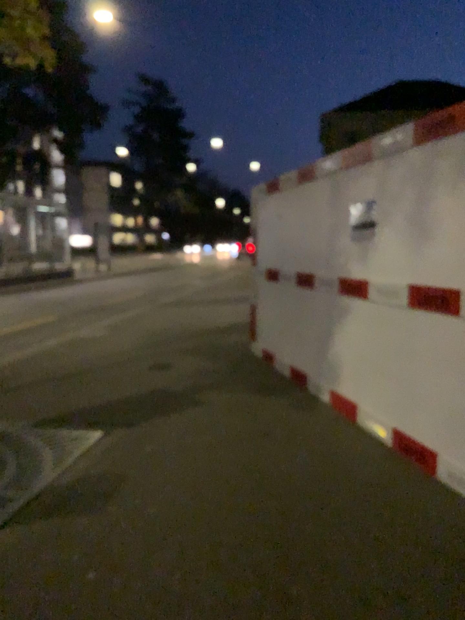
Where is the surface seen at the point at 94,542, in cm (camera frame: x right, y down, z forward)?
(-64, 112, 247)

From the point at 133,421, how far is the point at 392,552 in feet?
7.77

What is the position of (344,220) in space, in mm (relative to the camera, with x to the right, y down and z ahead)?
(896, -660, 4203)

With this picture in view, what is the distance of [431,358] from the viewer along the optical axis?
317cm

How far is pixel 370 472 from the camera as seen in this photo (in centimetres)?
316

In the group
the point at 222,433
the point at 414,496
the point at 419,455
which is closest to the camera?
the point at 414,496

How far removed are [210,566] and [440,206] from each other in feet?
7.37

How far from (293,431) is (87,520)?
5.69 feet

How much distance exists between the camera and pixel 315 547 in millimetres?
2391

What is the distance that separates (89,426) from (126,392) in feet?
2.98

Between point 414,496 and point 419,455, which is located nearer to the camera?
point 414,496

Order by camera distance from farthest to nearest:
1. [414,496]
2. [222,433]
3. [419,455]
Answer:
[222,433] > [419,455] > [414,496]

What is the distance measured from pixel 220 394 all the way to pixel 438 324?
2346 mm

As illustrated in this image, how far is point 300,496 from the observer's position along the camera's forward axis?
288cm

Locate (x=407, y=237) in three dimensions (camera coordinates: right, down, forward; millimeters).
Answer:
(1114, -418, 3350)

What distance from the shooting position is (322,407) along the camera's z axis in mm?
4562

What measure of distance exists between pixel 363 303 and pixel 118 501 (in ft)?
7.24

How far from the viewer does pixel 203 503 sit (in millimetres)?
2830

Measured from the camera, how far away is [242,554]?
235 cm

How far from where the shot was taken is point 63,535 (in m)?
2.54

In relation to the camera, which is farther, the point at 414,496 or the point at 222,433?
the point at 222,433

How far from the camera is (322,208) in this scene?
4594mm
